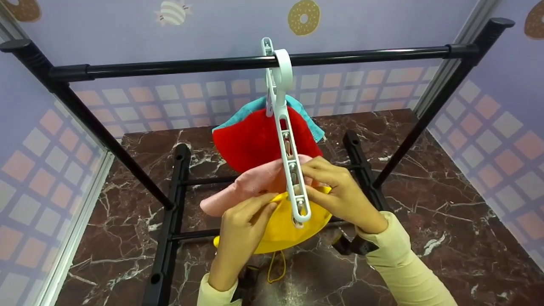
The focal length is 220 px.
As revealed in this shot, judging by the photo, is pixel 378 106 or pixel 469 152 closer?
pixel 469 152

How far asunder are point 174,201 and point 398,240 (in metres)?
0.52

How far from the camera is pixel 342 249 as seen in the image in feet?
1.22

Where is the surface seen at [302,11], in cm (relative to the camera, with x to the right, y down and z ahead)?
(7.5, -38.8, 59.4)

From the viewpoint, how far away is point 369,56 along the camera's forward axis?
0.32 m

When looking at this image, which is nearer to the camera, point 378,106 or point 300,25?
point 300,25

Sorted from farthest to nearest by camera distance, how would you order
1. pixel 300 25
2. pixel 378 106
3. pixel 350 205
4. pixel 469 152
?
pixel 378 106
pixel 469 152
pixel 300 25
pixel 350 205

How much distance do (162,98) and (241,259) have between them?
61.1cm

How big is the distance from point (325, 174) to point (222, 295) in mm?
231

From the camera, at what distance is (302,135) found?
50.8 cm

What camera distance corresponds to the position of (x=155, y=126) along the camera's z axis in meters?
0.80

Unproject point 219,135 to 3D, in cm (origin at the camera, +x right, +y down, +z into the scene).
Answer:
(-12.2, -4.9, 50.0)

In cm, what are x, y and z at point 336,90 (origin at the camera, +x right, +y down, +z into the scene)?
(22.4, -23.9, 79.8)

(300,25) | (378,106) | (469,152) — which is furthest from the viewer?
(378,106)

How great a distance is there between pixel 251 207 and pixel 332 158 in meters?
0.47

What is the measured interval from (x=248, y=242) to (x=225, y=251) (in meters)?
0.04

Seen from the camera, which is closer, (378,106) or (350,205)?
(350,205)

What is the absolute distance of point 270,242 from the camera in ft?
1.34

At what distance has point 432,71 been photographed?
31.24 inches

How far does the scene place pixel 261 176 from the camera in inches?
15.81

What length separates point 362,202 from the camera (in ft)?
1.03

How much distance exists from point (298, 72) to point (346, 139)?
272mm

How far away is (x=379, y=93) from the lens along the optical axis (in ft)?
2.73
